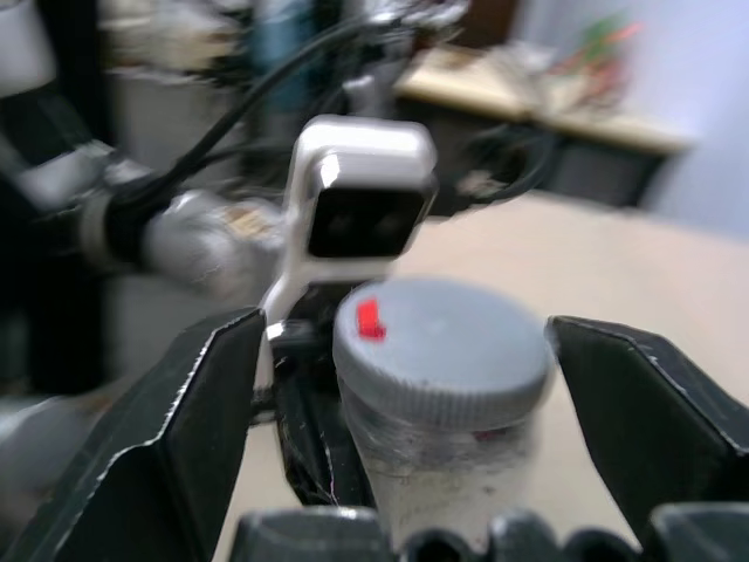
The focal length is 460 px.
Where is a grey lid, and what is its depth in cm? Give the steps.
Pixel: (461, 357)
Edges: (335, 332), (548, 374)
Span in pixels = sqrt((548 - 335)^2 + (374 - 332)^2) = 217 px
Real span: about 4.6 cm
Distance = focal length * real span / span in pixels = 460 * 4.6 / 217 = 9.8 cm
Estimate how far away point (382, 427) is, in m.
0.097
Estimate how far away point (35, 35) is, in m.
0.253
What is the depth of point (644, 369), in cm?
7.1
